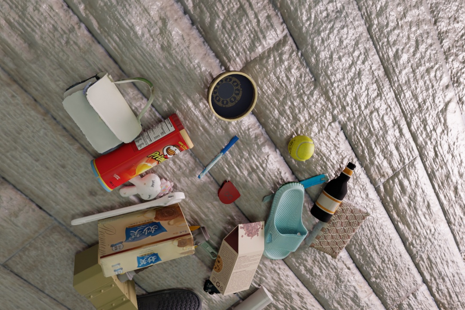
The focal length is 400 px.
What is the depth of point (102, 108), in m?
0.787
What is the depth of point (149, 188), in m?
0.925
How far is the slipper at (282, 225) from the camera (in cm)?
110.2
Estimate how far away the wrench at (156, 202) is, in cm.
95.0
